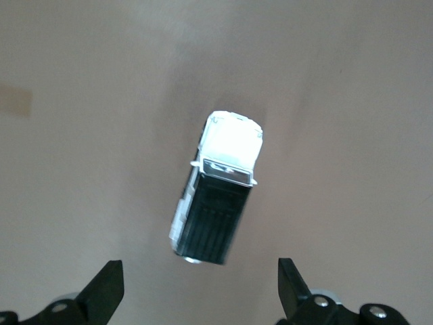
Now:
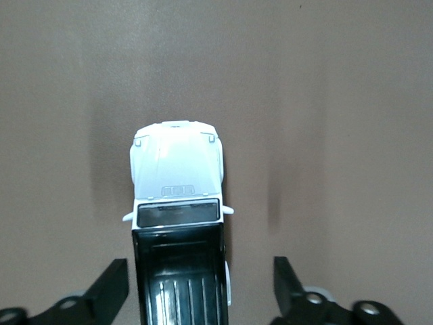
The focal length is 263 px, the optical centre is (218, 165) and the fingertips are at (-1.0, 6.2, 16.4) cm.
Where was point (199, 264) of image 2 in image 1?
[231, 205]
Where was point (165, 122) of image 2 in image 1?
[233, 112]
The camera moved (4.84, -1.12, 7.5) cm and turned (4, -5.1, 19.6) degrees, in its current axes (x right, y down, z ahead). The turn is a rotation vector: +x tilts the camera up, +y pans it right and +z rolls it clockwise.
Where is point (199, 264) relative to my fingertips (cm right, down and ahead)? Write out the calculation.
Same point in image 1: (231, 205)
Lens distortion: small
Corrected for the turn = (231, 205) rotated by (-4, 5.1, -19.6) degrees = (271, 213)
Shift in x = 271 − 199 = 72 px
Pixels from centre = 271 − 218 = 53 px
Depth = (focal length × move right − pixels from centre × move ahead) / shift = (263 × 4.84 − 53 × 7.5) / 72 = (1272.92 − 397.5) / 72 = 875.42 / 72 = 12.2 cm
Right of the camera = (x − centre x) × depth / focal length = (199 − 218) × 12.2 / 263 = -0.9 cm
Down from the camera = (y − centre y) × depth / focal length = (264 − 165) × 12.2 / 263 = 4.6 cm
From the fingertips = (right, down, depth) − fingertips = (-0.9, 4.6, 12.2) − (-1.0, 6.2, 16.4) = (0.1, -1.6, -4.2) cm
Between the fingers? no
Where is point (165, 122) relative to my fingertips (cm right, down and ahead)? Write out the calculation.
Same point in image 1: (233, 112)
Lens distortion: small
Corrected for the turn = (233, 112) rotated by (-4, 5.1, -19.6) degrees = (240, 124)
Shift in x = 240 − 165 = 75 px
Pixels from centre = 240 − 218 = 22 px
Depth = (focal length × move right − pixels from centre × move ahead) / shift = (263 × 4.84 − 22 × 7.5) / 75 = (1272.92 − 165) / 75 = 1107.92 / 75 = 14.8 cm
Right of the camera = (x − centre x) × depth / focal length = (165 − 218) × 14.8 / 263 = -3.0 cm
Down from the camera = (y − centre y) × depth / focal length = (122 − 165) × 14.8 / 263 = -2.4 cm
From the fingertips = (right, down, depth) − fingertips = (-3.0, -2.4, 14.8) − (-1.0, 6.2, 16.4) = (-2.0, -8.6, -1.6) cm
Between the fingers? no
